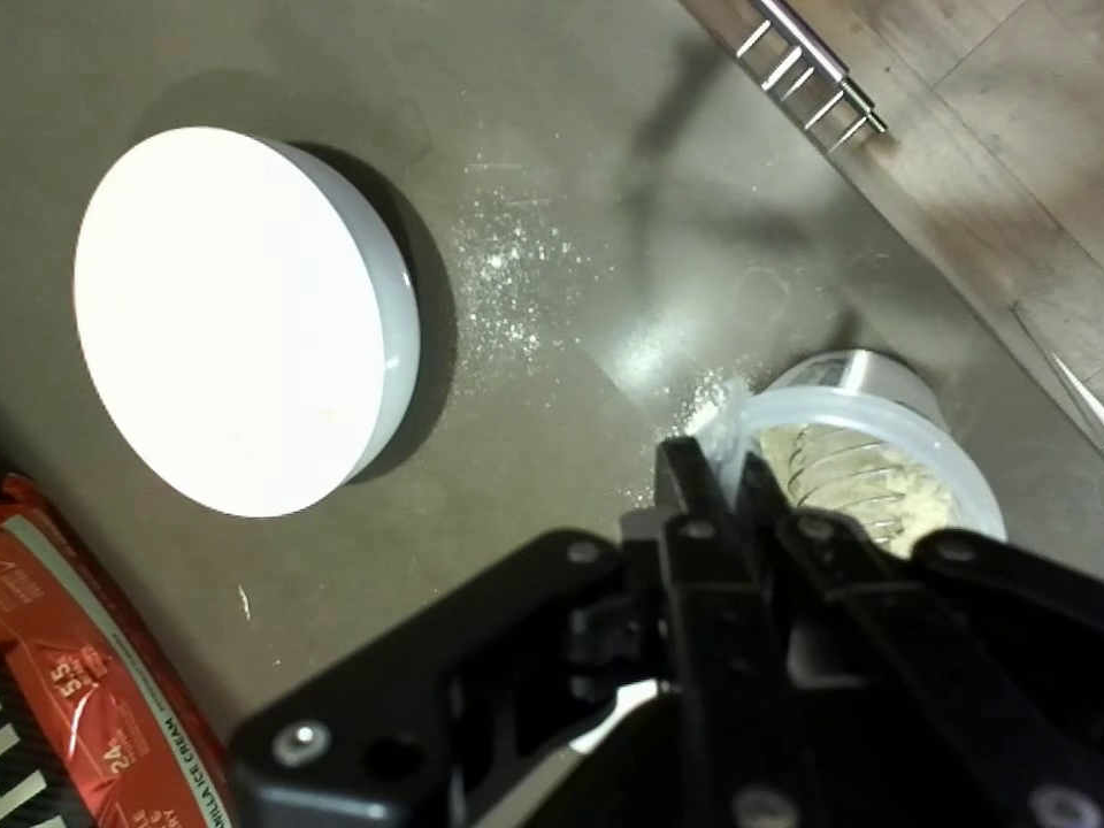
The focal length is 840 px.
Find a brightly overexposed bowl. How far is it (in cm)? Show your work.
Pixel: (243, 291)
Edge pixels: (125, 154), (357, 472)
Apparent span = sqrt((357 - 125)^2 + (472 - 154)^2) = 394 px
Actual span: about 16.4 cm
Distance = focal length * actual span / apparent span = 840 * 16.4 / 394 = 35.0 cm
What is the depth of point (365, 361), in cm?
33.6
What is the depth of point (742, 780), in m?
0.071
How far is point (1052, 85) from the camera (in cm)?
103.4
